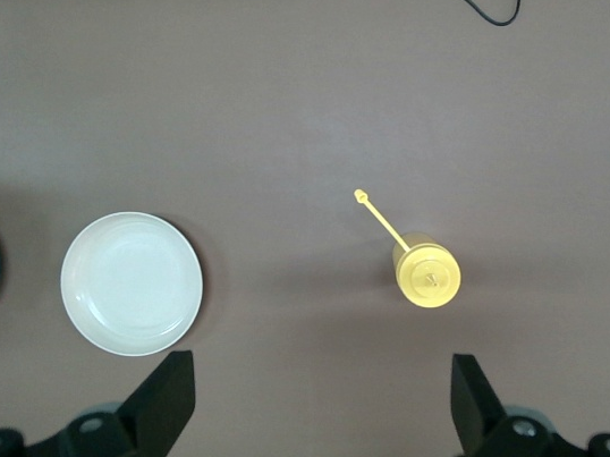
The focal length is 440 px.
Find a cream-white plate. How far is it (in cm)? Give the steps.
Pixel: (132, 282)
Endpoints: (132, 212), (132, 356)
Span in pixels = 356 - 212 = 144 px
Physical span ≈ 19.8 cm
Distance = focal length * physical span / span in pixels = 440 * 19.8 / 144 = 60.5 cm
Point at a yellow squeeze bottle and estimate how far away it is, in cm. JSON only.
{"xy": [426, 274], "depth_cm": 42.9}
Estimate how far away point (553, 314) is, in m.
0.59
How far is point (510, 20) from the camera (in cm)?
58.7
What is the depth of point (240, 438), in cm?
61.7
